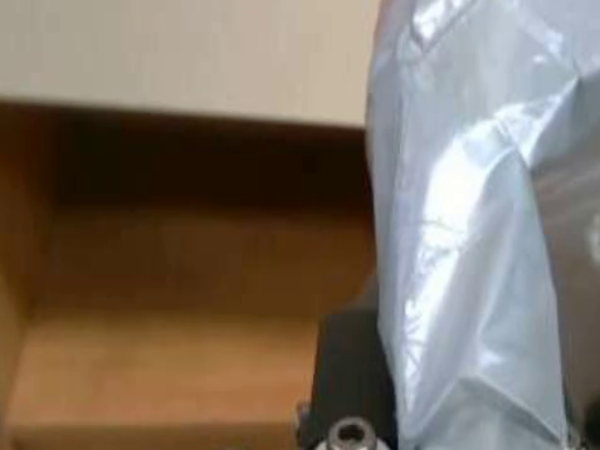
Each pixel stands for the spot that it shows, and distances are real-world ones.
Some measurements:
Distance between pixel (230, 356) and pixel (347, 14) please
Around 27.0cm.
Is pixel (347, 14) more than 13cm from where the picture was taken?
Yes.
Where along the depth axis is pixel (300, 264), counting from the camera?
Around 58.8cm.
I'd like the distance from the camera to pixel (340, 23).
Around 31.6cm.
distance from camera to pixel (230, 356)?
Around 51.4cm.
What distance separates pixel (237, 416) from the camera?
Around 48.0cm.
